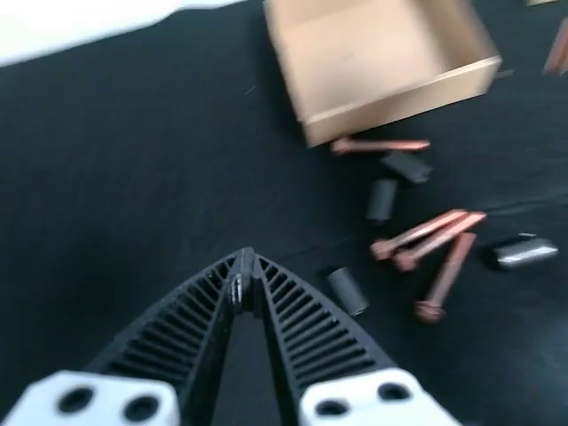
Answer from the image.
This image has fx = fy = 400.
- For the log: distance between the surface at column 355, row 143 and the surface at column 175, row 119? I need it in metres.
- Approximately 0.16 m.
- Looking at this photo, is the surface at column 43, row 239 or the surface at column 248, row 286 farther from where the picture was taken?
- The surface at column 43, row 239.
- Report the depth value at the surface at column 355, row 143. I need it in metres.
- Approximately 0.33 m.
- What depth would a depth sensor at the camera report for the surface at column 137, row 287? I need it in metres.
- Approximately 0.31 m.
